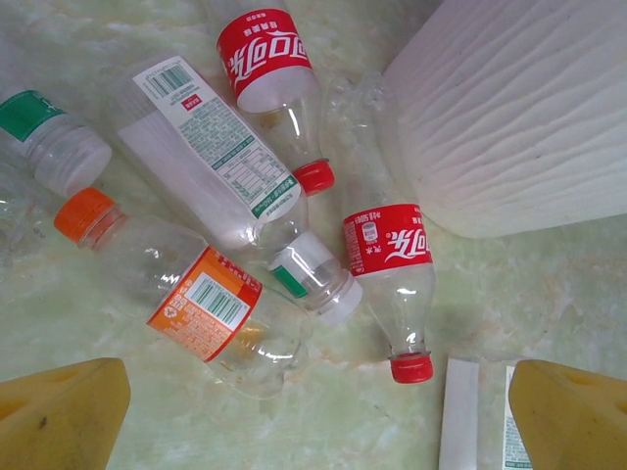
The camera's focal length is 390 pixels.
[request] Distance check: which is farther from the gripper's fingertips, the red-label bottle at column 392, row 284 or the orange-label bottle at column 196, row 304? Return JSON.
[reply] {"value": "red-label bottle"}
[request] To place the green-and-white label bottle at column 306, row 271 at the orange-label bottle at column 196, row 304, which direction across the image would it travel, left or right? Return JSON.
[reply] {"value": "left"}
